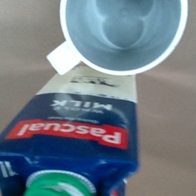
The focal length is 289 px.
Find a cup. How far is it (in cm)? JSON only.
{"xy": [122, 8], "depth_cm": 27.4}
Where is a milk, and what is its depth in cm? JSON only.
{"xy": [70, 153], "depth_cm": 11.2}
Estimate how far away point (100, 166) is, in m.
0.11
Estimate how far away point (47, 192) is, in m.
0.11
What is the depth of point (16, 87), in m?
0.31
